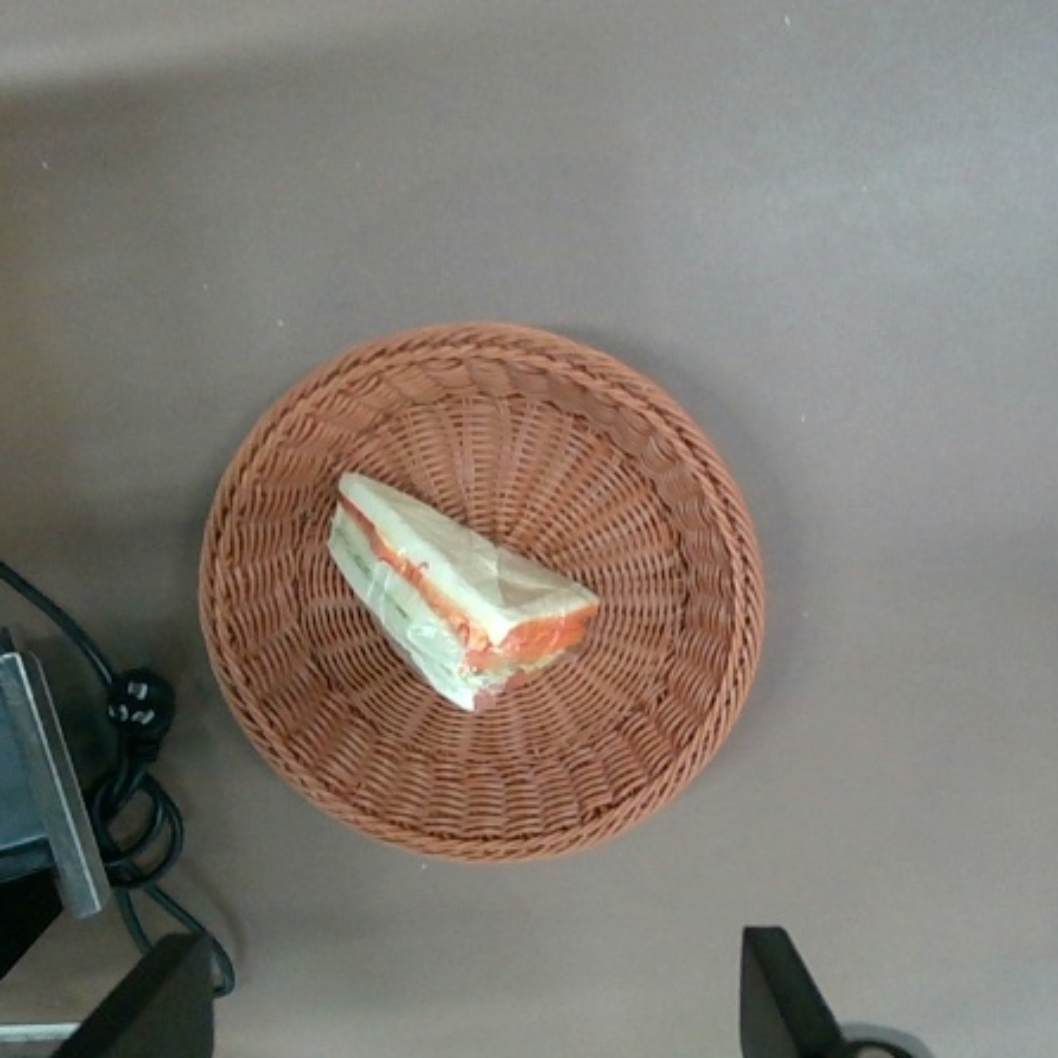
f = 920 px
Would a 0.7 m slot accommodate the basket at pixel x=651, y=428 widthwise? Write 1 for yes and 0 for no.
1
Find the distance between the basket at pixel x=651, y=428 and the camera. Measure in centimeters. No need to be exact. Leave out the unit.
46
